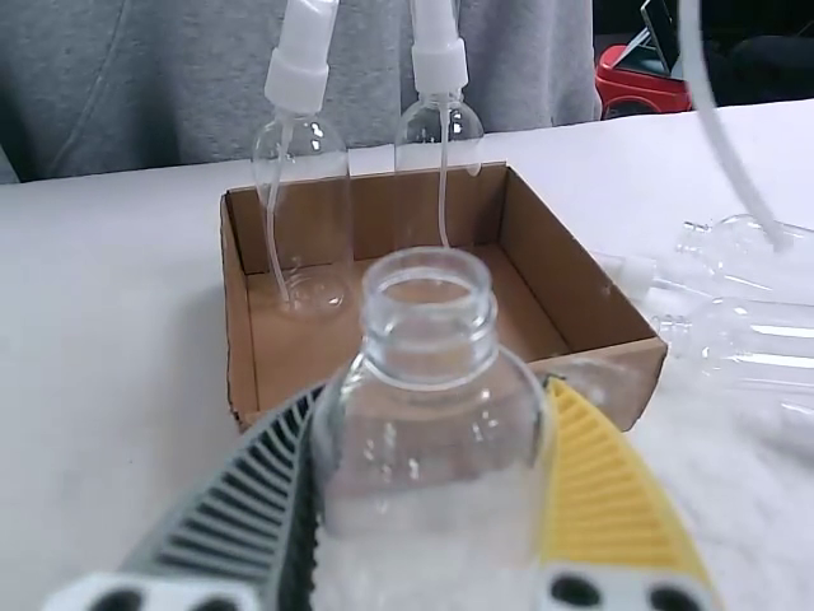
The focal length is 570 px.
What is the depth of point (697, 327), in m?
0.30
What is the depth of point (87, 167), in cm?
43.2
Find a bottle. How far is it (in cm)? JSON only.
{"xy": [298, 147], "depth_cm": 24.1}
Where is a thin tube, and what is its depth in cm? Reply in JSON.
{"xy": [753, 203], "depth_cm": 38.7}
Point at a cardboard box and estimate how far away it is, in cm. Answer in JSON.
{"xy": [566, 321], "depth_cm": 28.0}
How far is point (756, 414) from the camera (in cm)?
25.2
